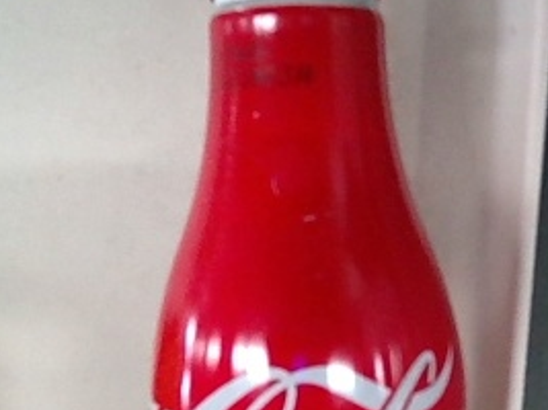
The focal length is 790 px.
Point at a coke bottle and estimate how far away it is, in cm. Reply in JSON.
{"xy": [308, 355], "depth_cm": 10.7}
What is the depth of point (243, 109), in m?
0.113
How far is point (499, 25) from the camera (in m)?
0.159
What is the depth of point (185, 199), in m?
0.169
